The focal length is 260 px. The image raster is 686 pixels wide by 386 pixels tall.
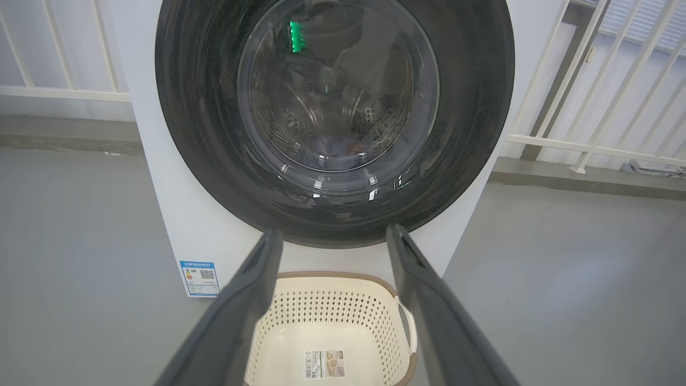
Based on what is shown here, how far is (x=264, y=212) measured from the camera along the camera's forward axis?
0.416 m

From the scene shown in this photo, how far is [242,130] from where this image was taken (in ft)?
1.260

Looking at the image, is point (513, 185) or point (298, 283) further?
point (513, 185)

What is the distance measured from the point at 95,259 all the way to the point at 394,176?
730mm

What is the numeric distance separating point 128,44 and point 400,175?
403mm

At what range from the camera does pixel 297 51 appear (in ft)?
1.194

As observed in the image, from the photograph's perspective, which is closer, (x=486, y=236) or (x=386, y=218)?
(x=386, y=218)

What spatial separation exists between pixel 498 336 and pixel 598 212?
1.033 meters

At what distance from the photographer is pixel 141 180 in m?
0.911

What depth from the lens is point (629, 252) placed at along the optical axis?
912 mm

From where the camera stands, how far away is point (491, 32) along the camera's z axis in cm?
31.2

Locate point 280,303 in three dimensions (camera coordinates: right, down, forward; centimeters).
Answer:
(-12.2, 23.0, 51.9)

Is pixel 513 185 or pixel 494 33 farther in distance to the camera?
pixel 513 185

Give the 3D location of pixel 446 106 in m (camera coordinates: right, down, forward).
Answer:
(0.147, -0.114, 0.369)

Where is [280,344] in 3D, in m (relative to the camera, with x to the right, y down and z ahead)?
(-0.120, 0.306, 0.508)

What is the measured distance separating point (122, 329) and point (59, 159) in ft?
2.894

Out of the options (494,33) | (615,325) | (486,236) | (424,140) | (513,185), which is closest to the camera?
(494,33)

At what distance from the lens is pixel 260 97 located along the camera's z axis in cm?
38.6

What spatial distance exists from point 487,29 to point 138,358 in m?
0.744

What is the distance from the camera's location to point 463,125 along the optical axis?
37.6cm

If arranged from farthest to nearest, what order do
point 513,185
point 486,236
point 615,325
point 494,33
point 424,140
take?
1. point 513,185
2. point 486,236
3. point 615,325
4. point 424,140
5. point 494,33

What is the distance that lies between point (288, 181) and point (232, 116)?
4.98 inches

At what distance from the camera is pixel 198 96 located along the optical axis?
331 mm
